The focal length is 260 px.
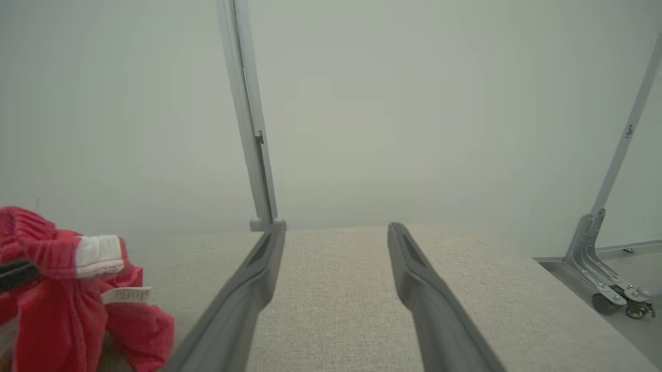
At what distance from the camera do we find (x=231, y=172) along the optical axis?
0.75 m

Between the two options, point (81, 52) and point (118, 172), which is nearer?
point (81, 52)

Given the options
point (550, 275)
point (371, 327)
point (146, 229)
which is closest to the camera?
point (371, 327)

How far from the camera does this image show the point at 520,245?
2.713ft

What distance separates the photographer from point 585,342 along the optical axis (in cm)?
24.3

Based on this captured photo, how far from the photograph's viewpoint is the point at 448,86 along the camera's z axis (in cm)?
63.2

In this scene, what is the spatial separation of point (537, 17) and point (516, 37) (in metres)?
0.06

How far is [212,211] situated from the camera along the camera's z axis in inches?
31.38

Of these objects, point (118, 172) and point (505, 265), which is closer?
point (505, 265)

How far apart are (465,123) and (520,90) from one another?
0.15m

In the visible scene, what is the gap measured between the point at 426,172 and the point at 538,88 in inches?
13.24

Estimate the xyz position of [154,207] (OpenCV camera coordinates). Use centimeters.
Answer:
(-54.5, 0.3, 78.8)

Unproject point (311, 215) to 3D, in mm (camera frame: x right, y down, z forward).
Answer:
(-59, 26, 801)

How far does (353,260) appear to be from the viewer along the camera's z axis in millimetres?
378

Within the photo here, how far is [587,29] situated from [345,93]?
0.59 metres

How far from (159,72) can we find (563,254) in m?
1.34

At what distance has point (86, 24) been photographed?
0.58 m

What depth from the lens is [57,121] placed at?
2.190 feet

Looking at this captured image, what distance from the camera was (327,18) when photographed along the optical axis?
0.58 m

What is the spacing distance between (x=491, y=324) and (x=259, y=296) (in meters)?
0.29

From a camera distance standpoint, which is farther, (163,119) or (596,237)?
(596,237)

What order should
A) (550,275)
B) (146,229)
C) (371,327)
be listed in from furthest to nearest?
(146,229) → (550,275) → (371,327)

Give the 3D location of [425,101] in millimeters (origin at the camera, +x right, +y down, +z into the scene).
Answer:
(245, -271, 648)
